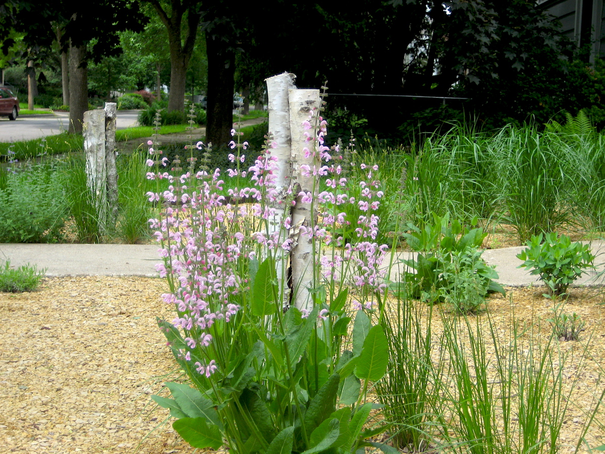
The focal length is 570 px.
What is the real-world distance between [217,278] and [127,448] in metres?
1.02

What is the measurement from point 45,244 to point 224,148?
6026 mm

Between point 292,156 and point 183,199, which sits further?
point 292,156

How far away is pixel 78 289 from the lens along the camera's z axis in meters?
4.61

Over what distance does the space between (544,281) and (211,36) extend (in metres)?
7.18

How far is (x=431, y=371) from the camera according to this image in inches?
95.5

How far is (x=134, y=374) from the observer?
3129 millimetres

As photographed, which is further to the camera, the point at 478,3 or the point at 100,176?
the point at 478,3

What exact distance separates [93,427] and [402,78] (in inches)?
479

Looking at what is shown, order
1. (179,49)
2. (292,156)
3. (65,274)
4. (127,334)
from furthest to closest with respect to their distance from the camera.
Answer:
(179,49)
(65,274)
(127,334)
(292,156)

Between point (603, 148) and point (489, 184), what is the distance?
56.0 inches

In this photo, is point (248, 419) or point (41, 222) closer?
point (248, 419)

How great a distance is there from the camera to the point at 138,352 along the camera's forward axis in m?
3.43

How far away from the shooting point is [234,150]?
39.4 ft

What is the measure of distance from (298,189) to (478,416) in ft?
4.69

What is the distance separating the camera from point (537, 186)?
5.64 m

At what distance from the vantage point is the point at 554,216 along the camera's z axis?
5867 millimetres

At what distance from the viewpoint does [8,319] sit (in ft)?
12.9

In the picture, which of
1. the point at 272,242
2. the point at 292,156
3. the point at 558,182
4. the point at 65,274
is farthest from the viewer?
the point at 558,182

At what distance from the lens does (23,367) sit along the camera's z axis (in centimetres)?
320

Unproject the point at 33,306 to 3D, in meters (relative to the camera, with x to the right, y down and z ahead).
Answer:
(-2.00, 0.59, 4.21)

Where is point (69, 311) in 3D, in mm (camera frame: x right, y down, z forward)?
(-1696, 616, 4129)

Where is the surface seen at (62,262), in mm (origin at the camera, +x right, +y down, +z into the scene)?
(-2267, 331, 5355)
